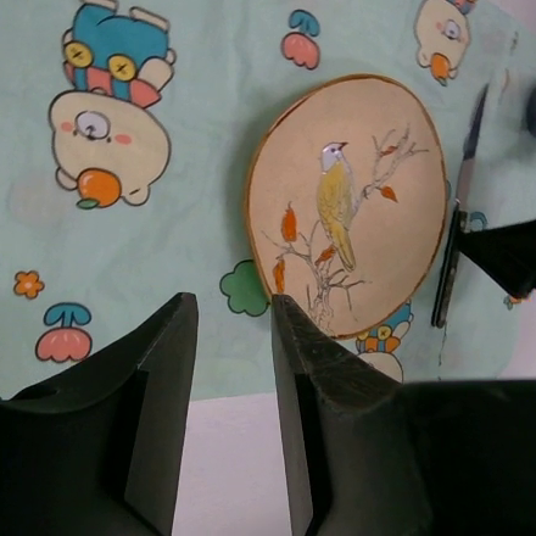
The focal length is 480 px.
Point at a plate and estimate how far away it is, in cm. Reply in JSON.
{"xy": [345, 206], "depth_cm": 37.0}
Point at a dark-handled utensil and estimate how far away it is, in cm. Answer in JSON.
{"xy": [458, 224], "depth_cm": 44.9}
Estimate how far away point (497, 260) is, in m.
0.388
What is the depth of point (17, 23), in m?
0.246
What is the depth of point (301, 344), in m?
0.100
